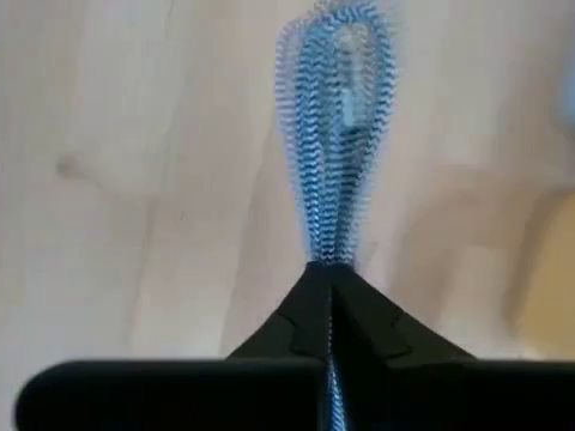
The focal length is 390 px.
Determine whether point (138,79) is positioned farther from the camera than point (453,202). Write 1 for yes and 0 for no. 0
Given 13 centimetres, is point (284,240) nearer the camera than that? Write 1 for yes and 0 for no. 0
Tell me the distance from the viewpoint to point (496,96). Answer in a sentence. Looking through the camera, point (496,96) is about 23.6 centimetres away.
Identify whichever of point (340,170) and point (540,214) lies farther from the camera. Answer in a sentence. Between point (540,214) and point (340,170), the one that lies farther from the camera is point (540,214).
